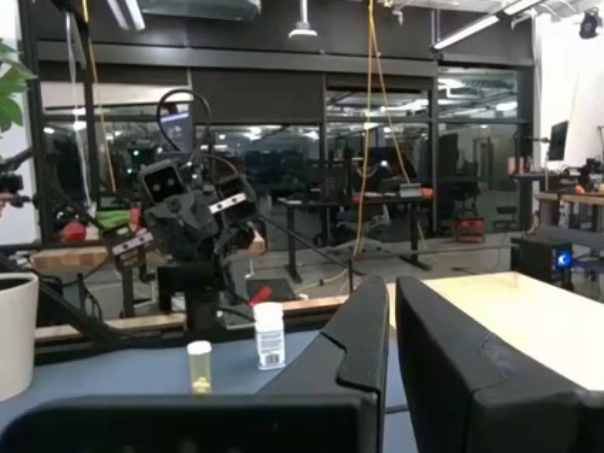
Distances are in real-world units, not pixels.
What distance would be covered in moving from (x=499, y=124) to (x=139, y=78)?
3600 millimetres

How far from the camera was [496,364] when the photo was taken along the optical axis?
0.06 metres

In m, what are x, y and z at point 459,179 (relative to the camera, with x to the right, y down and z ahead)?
(1.688, -0.503, 4.787)

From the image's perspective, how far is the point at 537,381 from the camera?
58 millimetres

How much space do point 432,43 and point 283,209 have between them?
2.31m

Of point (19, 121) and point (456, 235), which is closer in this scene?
point (19, 121)

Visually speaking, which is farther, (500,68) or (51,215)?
(500,68)

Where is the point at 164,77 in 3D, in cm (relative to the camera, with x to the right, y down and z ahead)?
(-120.1, -132.1, 424.4)

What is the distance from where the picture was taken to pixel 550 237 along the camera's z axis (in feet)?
10.17

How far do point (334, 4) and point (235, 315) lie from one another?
4387 millimetres

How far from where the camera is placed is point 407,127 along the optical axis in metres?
4.68

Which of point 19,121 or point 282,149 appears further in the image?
point 282,149

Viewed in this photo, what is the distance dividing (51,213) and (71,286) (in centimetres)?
36.7

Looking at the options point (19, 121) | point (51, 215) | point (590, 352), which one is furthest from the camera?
point (51, 215)

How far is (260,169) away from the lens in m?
4.47

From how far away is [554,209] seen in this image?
11.048 ft

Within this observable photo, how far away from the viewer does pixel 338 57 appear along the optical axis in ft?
14.81

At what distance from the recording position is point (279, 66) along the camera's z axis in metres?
4.44

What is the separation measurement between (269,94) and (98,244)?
3.00 metres

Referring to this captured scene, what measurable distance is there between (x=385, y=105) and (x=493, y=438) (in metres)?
4.83

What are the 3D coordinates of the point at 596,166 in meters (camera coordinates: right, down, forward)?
(2.115, -0.431, 3.089)

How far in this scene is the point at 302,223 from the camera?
4522mm

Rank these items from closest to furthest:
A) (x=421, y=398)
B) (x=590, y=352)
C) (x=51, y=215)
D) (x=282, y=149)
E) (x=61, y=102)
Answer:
(x=421, y=398) < (x=590, y=352) < (x=51, y=215) < (x=61, y=102) < (x=282, y=149)
